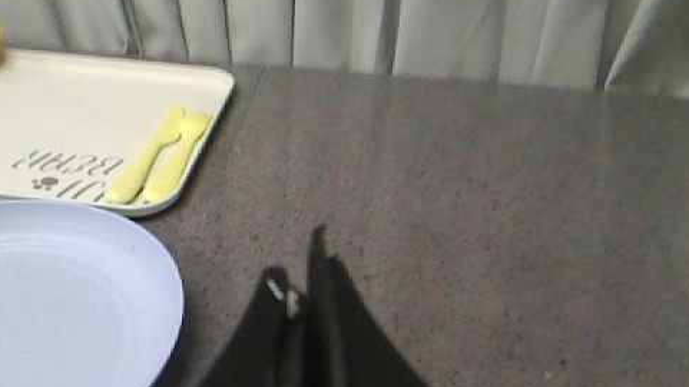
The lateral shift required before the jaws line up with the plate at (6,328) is 17.2 centimeters left.
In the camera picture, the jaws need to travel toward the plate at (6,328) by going down.
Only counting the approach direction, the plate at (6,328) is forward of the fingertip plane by 25.1 centimeters.
